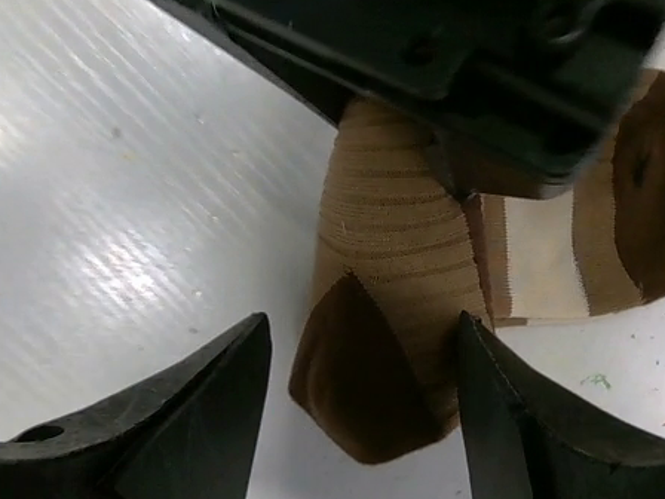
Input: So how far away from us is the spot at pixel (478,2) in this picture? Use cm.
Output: That's 6.2 cm.
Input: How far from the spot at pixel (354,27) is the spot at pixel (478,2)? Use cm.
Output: approx 1.4 cm
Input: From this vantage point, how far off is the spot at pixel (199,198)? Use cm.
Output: Around 17.6 cm.
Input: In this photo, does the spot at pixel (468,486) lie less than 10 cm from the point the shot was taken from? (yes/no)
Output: no
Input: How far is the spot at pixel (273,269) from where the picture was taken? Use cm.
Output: Depth: 17.8 cm.
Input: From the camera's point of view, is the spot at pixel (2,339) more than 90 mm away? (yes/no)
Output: yes
